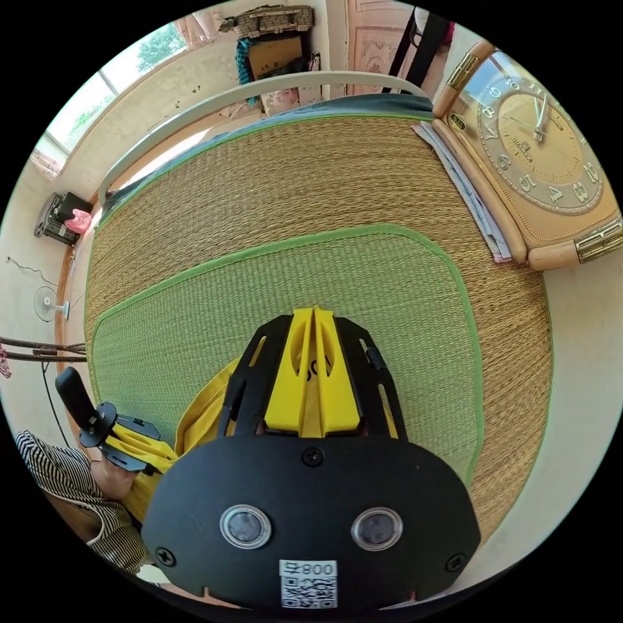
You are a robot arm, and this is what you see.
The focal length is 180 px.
1. Could you check if point 300,304 is closer to the camera than 20 centimetres? Return a boolean.
true
2. Say the depth of point 388,342. Reply in plain English.
Estimated at 15.9 centimetres.
3. From the camera, how far is point 406,389? Reply in plain English.
I'd say 15.3 centimetres.
4. Tell me the distance from the viewpoint to point 303,266. Reply in plain English.
Its depth is about 17.0 centimetres.
